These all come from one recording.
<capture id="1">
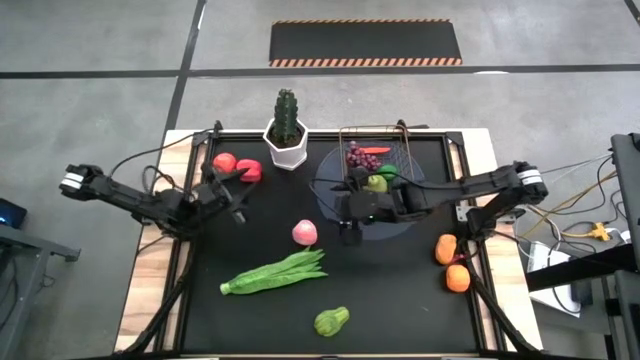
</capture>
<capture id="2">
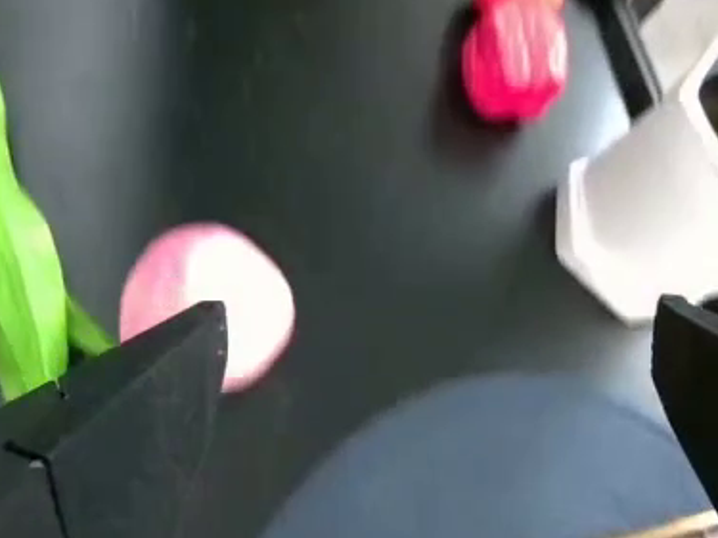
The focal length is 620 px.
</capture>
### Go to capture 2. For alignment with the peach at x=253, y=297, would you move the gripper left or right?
Left.

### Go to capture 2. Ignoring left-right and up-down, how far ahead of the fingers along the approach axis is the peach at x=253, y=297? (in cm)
14.7 cm.

